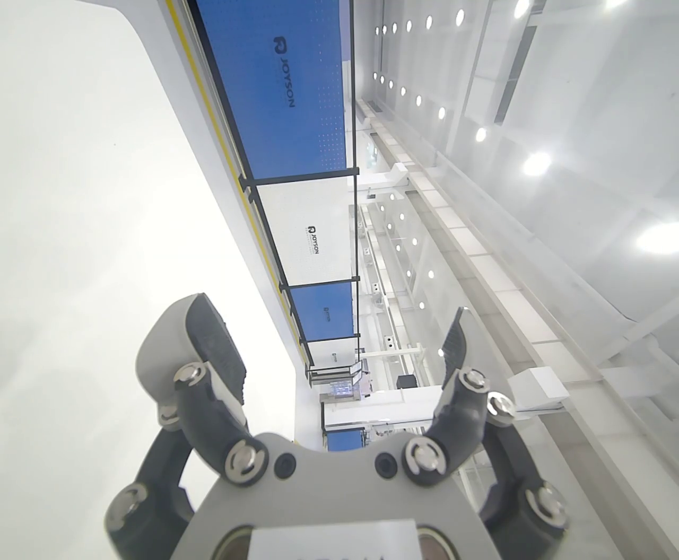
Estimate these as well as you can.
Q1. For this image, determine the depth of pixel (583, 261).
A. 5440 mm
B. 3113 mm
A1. B.

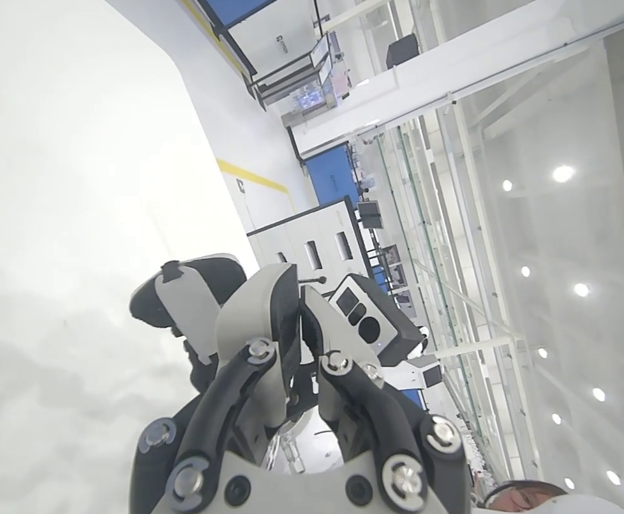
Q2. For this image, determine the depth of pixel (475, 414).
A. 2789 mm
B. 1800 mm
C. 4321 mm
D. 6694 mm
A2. C.

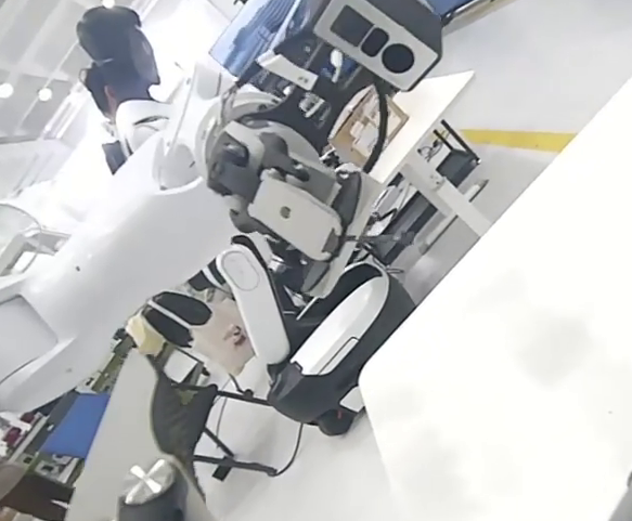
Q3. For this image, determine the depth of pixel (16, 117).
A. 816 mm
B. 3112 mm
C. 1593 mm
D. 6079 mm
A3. D.

